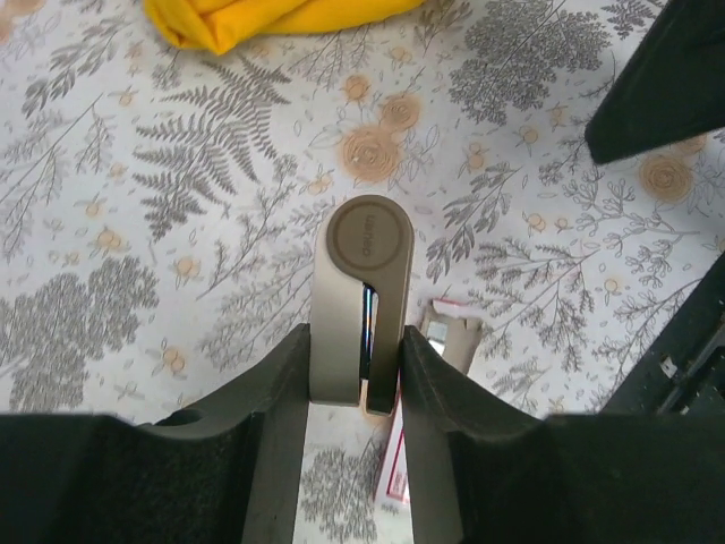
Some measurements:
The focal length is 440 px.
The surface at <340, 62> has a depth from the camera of three hundred thirty-eight millimetres.
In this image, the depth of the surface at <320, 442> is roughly two hundred eighty millimetres.
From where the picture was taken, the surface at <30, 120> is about three hundred twenty-two millimetres away.
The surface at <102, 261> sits three hundred one millimetres from the camera.
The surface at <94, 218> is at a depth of three hundred seven millimetres.
